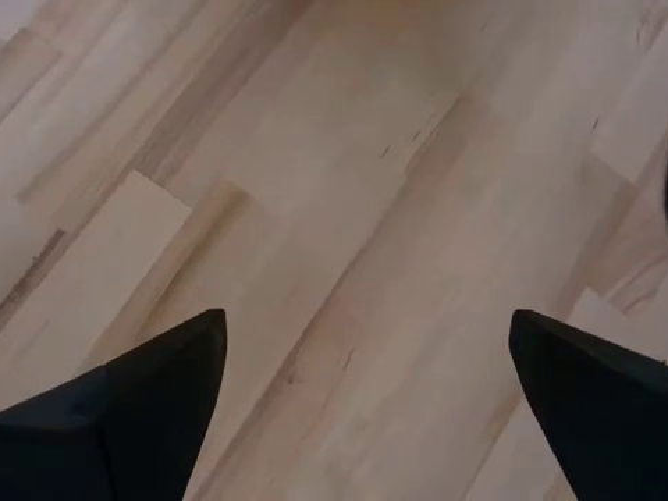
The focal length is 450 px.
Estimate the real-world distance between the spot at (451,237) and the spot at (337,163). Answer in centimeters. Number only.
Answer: 8.5
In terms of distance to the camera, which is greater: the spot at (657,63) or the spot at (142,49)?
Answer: spot at (657,63)
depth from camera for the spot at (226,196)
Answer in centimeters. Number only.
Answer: 26.3
